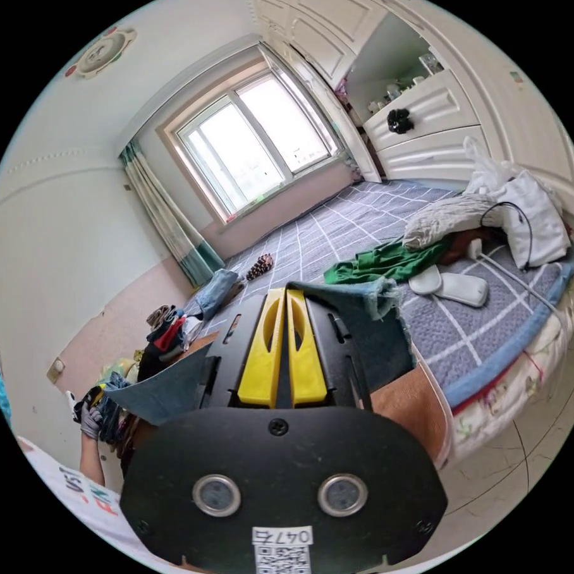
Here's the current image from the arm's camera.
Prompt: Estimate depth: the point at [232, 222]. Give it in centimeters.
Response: The camera is 243.5 centimeters from the point at [232, 222].

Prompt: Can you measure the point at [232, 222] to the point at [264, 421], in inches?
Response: That's roughly 106.3 inches.

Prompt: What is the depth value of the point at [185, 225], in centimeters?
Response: 225.4 centimeters, roughly.

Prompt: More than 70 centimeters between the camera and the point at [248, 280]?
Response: yep

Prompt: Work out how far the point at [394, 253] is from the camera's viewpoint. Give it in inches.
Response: Around 24.8 inches.

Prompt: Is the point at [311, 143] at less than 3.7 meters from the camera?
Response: yep

